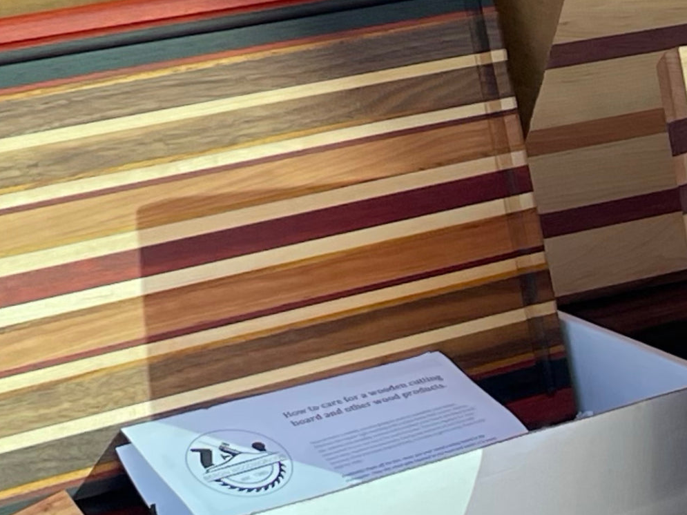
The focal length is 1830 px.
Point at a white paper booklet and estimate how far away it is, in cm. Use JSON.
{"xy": [309, 439], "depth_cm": 104.4}
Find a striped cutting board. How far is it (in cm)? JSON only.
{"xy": [184, 218], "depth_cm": 105.7}
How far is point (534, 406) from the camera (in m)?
1.13
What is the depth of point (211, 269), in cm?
106.5
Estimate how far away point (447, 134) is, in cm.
112.7
